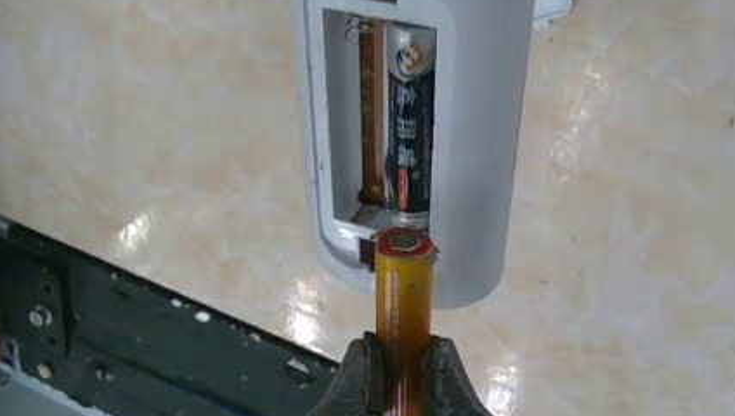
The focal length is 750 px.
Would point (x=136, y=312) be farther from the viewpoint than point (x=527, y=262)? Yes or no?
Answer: Yes.
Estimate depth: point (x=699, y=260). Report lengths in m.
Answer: 0.294 meters.
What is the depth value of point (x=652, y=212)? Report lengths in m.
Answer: 0.295 meters.
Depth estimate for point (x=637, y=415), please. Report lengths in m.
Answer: 0.334 meters.
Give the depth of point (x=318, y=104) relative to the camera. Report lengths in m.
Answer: 0.142 meters.
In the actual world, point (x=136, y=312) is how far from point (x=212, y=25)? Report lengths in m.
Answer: 0.191 meters.
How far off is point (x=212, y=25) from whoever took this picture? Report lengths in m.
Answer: 0.356 meters.
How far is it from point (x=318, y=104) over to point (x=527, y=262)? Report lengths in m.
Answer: 0.208 meters.
